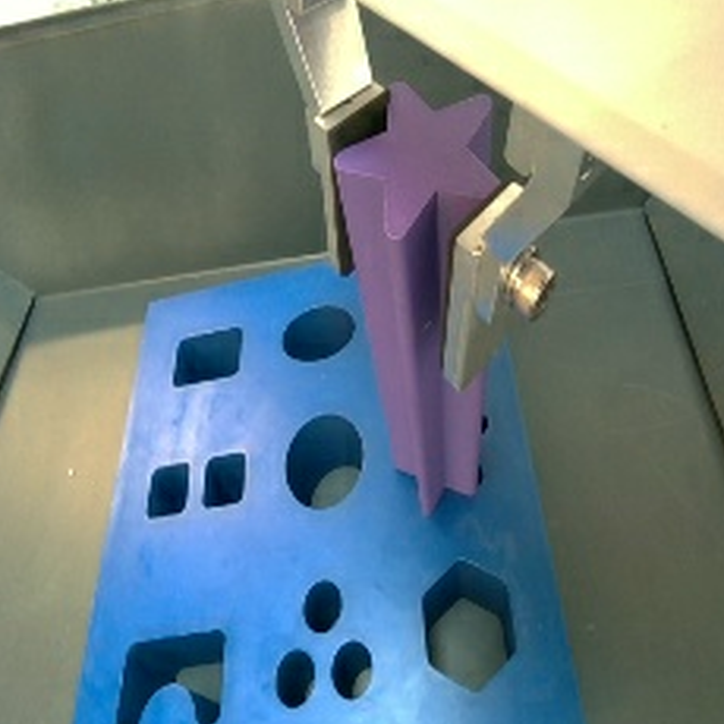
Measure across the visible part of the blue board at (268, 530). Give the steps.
Actual size ≈ 22.6 cm
Edges: (111, 530), (543, 530)
Apparent size = 543 − 111 = 432 px
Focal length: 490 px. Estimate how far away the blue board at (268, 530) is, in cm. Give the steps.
Distance = focal length × actual size ÷ apparent size = 490 × 22.6 ÷ 432 = 25.6 cm
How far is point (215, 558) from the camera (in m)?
0.251
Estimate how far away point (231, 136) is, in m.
0.348
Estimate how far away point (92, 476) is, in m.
0.341
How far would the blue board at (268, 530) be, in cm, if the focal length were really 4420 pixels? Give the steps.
Distance = focal length × actual size ÷ apparent size = 4420 × 22.6 ÷ 432 = 231.2 cm
